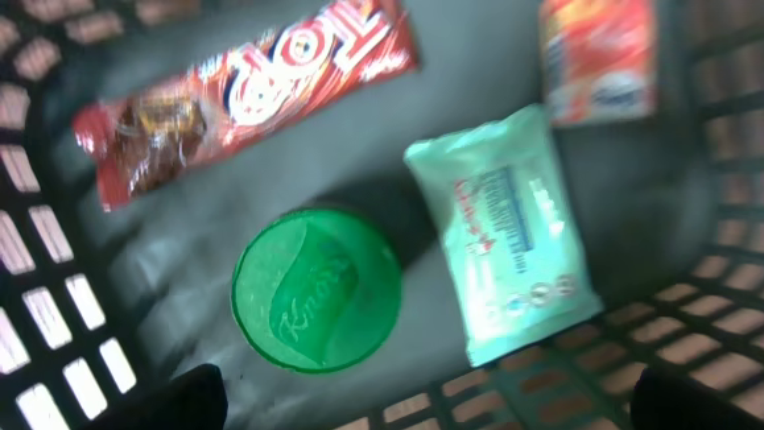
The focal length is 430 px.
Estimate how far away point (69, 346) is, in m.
0.189
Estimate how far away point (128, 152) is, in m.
0.210
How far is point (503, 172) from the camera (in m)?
0.234
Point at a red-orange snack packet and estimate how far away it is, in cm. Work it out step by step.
Pixel: (168, 131)
Edges: (95, 160), (407, 26)
Size in the image = sqrt((407 - 95)^2 + (160 - 26)^2) = 340 px
Real size: about 17.5 cm
Distance = focal length * real size / size in the image = 430 * 17.5 / 340 = 22.1 cm
